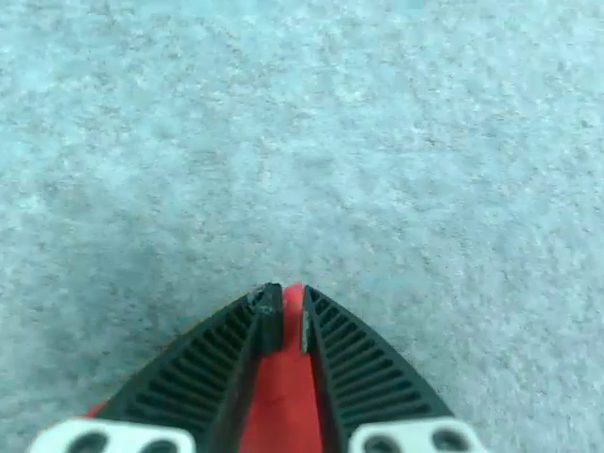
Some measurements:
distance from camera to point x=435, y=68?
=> Approx. 22.2 cm
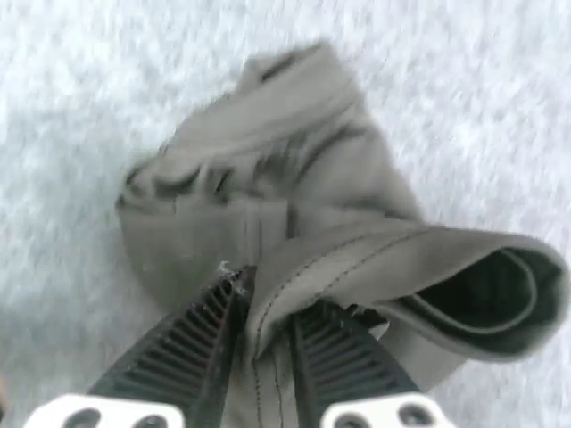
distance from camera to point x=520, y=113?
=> Approx. 20.8 cm
